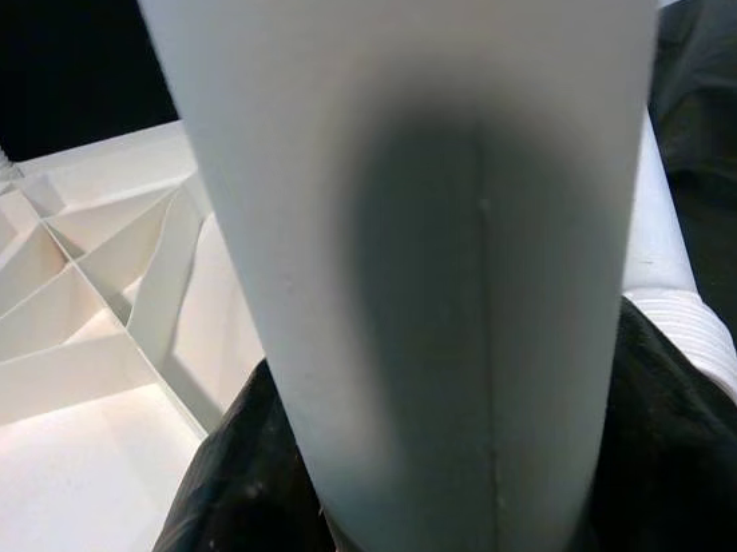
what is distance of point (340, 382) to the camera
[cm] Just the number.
5.3
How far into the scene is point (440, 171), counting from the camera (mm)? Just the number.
44
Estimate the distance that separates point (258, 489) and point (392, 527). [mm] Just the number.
15
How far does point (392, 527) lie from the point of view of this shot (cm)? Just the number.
5.9
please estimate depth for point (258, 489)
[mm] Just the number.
58
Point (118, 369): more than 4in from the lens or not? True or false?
True.
